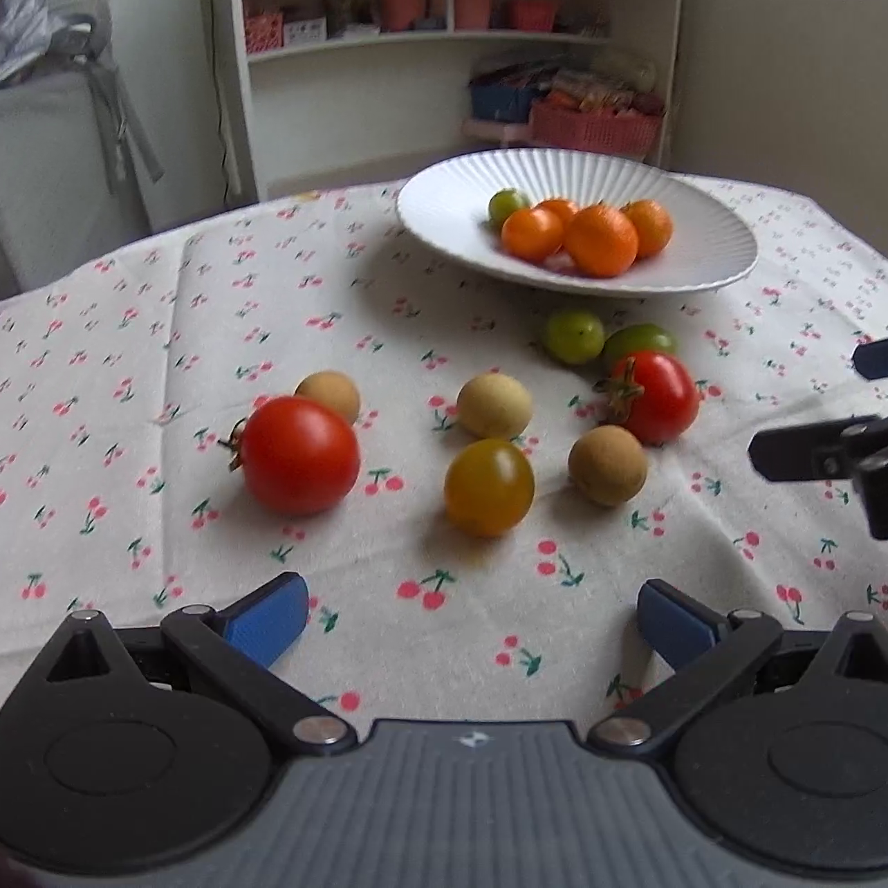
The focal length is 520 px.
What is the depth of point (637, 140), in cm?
102.4
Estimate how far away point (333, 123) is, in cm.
104.4
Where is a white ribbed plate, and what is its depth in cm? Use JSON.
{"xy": [445, 202], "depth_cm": 28.4}
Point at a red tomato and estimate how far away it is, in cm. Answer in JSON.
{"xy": [652, 393], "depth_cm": 18.4}
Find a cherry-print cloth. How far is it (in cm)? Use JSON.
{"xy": [87, 486], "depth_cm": 17.5}
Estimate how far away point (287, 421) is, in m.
0.15
